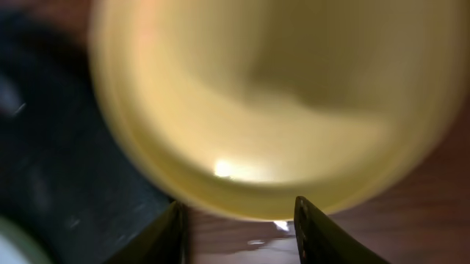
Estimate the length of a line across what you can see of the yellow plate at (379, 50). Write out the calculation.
True size ≈ 22.0 cm
Opposite edges: (102, 110), (456, 110)
Size in pixels = 456 - 102 = 354 px
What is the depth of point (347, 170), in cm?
14.7
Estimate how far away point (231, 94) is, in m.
0.15
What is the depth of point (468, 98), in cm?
12.5
